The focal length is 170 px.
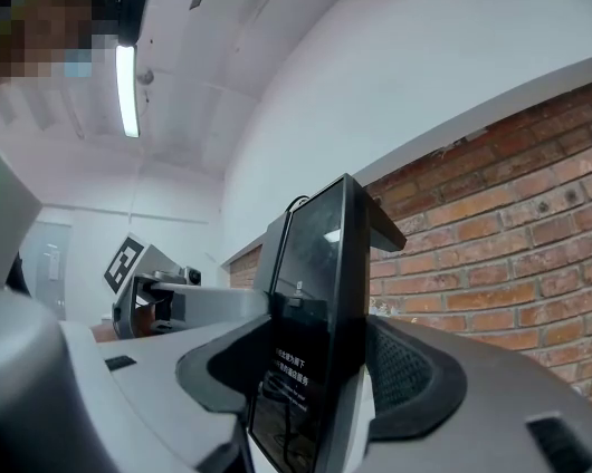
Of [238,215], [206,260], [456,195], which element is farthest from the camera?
[206,260]

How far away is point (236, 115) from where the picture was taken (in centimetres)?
188.6

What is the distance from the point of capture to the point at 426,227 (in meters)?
0.402

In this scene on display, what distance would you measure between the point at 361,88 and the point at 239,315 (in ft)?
2.416

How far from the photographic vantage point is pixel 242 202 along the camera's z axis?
157.6cm

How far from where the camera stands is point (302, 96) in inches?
32.86

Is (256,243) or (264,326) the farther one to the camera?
(256,243)

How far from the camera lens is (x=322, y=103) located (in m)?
0.656

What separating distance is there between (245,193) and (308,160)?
1.005 meters

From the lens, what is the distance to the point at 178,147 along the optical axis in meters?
2.257

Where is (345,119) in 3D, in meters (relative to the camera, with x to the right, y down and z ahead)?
(0.171, -0.425, 0.520)

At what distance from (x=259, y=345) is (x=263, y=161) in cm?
130.4

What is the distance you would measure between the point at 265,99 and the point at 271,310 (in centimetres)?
208.2

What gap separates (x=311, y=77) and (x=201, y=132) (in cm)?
199.9

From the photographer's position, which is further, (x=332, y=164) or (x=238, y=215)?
(x=238, y=215)

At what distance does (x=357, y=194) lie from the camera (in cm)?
11.5

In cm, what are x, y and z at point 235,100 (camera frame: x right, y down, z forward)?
(-77.6, -162.1, 167.9)

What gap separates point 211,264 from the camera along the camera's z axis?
8.467ft

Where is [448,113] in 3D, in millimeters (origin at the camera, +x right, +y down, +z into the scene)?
(334, -282, 235)

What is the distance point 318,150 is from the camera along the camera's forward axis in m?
0.640

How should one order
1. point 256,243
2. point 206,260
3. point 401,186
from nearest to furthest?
point 401,186 < point 256,243 < point 206,260

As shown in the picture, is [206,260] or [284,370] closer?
[284,370]

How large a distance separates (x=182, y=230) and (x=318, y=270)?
3.150m
